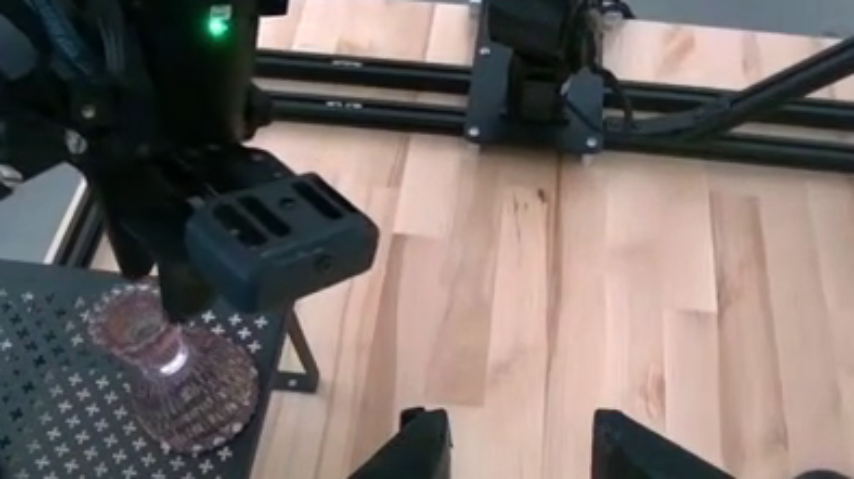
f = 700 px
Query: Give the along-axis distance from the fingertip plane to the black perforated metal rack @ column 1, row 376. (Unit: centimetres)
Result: 26.4 centimetres
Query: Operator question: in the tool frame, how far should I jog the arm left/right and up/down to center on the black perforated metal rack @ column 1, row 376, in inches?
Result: 10.7 inches left and 4.2 inches down
